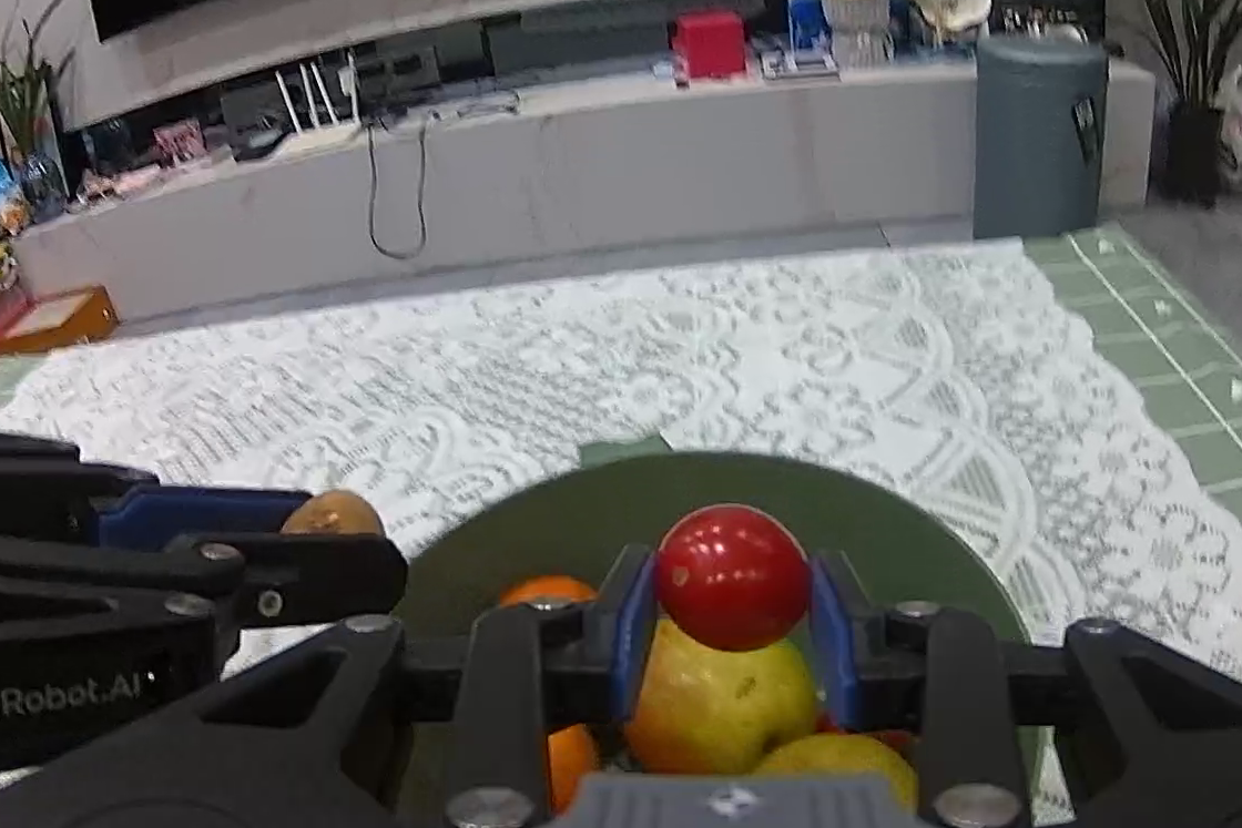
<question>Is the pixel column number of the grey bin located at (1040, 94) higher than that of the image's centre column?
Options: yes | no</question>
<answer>yes</answer>
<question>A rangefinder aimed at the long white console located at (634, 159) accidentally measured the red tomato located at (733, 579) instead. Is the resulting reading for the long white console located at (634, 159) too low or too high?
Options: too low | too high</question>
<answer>too low</answer>
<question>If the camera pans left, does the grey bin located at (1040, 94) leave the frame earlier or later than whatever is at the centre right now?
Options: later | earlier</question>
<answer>earlier</answer>
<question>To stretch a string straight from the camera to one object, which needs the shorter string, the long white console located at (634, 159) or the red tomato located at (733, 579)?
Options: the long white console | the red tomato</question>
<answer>the red tomato</answer>
